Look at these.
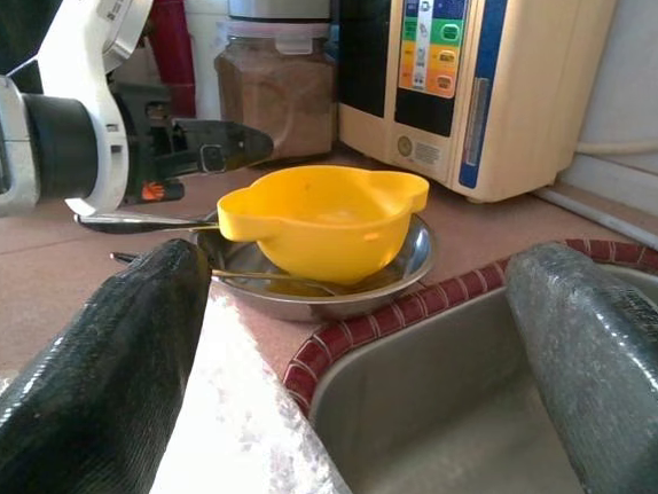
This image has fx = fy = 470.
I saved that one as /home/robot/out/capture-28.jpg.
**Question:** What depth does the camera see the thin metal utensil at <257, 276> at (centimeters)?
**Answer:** about 27.7 centimetres

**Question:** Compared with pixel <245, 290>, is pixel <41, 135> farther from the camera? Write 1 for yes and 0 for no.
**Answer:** 0

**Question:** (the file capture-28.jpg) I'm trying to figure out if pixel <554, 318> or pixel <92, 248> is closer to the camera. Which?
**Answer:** pixel <554, 318>

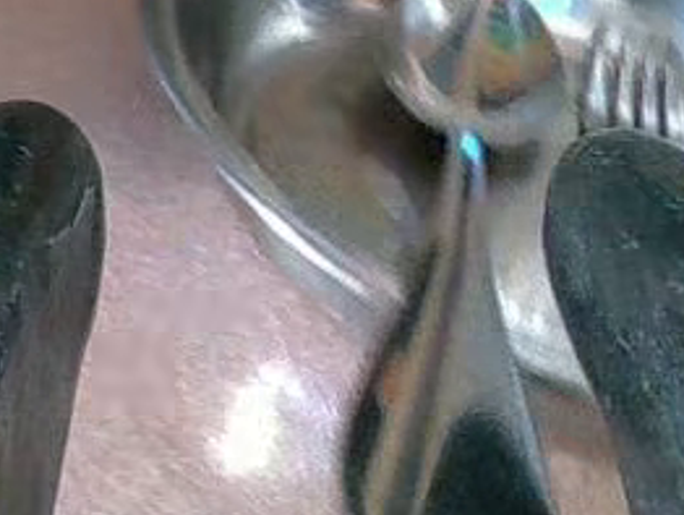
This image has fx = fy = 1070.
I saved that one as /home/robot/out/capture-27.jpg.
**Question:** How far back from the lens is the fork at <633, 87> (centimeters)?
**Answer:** about 23.2 centimetres

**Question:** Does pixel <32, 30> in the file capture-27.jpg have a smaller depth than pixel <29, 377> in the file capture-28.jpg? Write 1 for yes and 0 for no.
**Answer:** 0

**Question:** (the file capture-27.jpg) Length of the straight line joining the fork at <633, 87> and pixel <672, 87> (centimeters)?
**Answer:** about 1.0 centimetres

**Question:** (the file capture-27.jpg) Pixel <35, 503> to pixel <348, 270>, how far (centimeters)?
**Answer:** about 6.0 centimetres

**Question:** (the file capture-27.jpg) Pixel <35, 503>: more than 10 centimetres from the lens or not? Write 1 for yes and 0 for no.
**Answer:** 0

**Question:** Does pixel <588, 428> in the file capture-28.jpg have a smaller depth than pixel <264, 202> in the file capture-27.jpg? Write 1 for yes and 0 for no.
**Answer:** 1

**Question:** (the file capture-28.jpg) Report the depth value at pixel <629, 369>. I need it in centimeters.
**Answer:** about 6.1 centimetres

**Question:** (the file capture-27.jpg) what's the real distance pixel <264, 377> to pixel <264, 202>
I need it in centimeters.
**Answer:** about 2.9 centimetres

